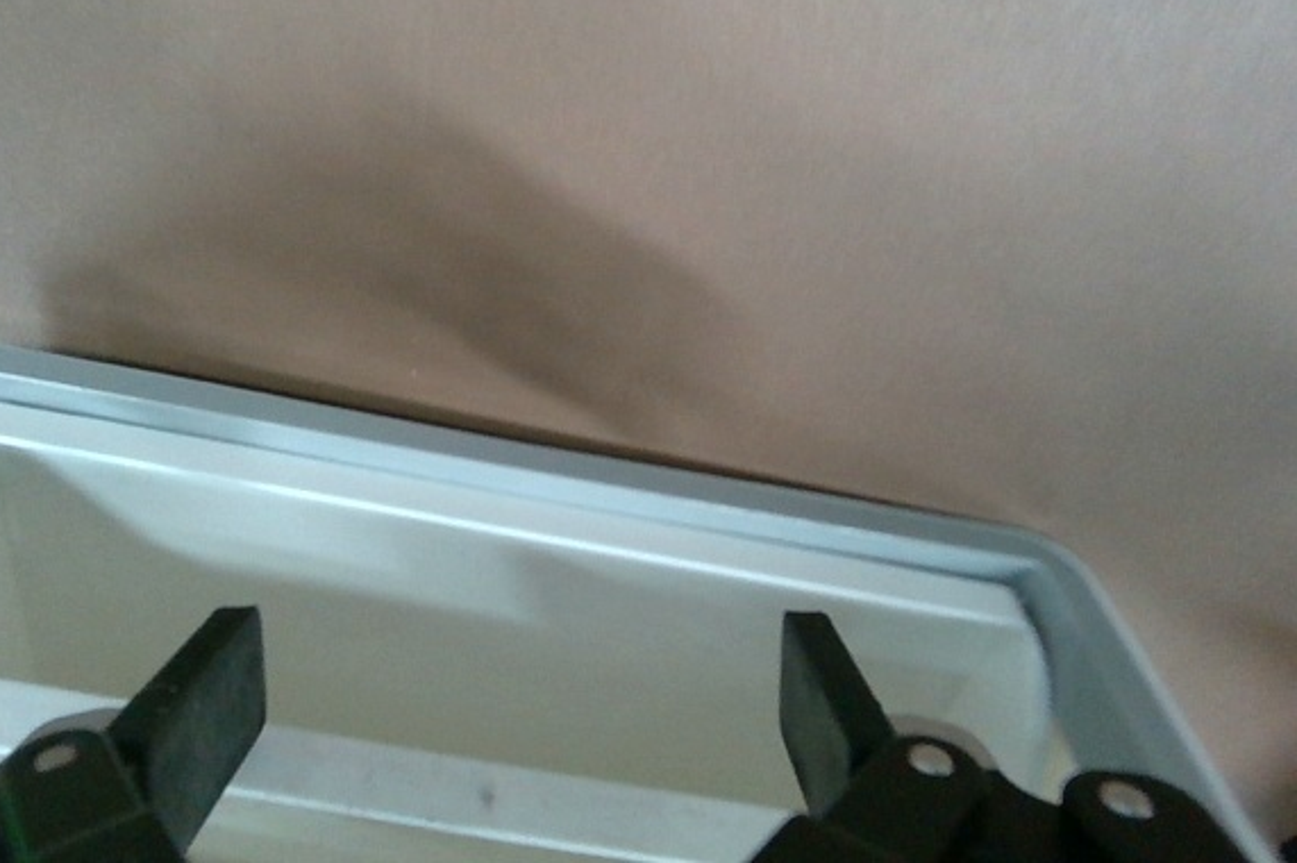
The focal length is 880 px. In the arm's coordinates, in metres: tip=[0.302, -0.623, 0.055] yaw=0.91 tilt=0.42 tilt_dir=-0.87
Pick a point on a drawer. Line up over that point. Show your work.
Drawer: at (505, 525)
Spot straight below the gripper: (522, 660)
Offset right in the picture: about -0.009 m
Offset up in the picture: about 0.000 m
Picture right, in the arm's axes = (cos(yaw), sin(yaw)) = (cos(0.91), sin(0.91)) = (0.614, 0.790)
Picture up, in the arm's axes = (-sin(yaw), cos(yaw)) = (-0.790, 0.614)
Move = offset right * picture right + offset up * picture up = -0.009 * (0.614, 0.790) + 0.000 * (-0.790, 0.614) = (-0.006, -0.007) m
New position = tip + move = (0.302, -0.623) + (-0.006, -0.007) = (0.296, -0.630) m
Length of the move = sqrt((-0.006)^2 + (-0.007)^2) = 0.009 m
Lined up before moving (within 0.02 m)? 0.009 < 0.02, so yes
